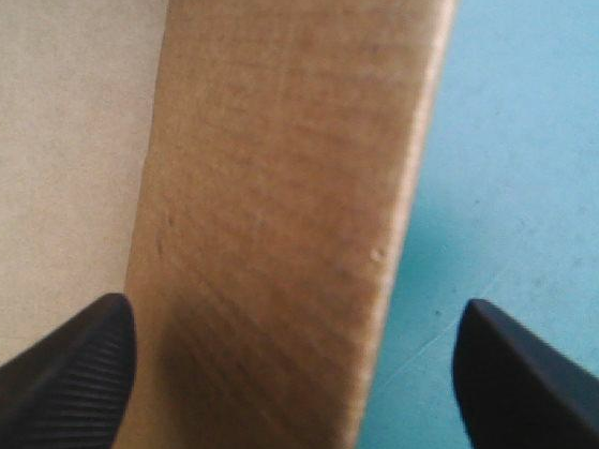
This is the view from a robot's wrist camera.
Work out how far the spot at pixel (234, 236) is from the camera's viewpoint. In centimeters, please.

10.2 cm.

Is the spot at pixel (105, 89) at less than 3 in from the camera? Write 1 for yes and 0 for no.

0

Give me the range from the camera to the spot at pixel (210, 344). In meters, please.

0.108 m.

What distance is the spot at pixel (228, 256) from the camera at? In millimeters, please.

I'd estimate 103 mm.

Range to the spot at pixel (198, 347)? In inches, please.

Depth: 4.5 in.

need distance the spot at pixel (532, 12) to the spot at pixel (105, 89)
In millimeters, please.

It's about 140 mm.

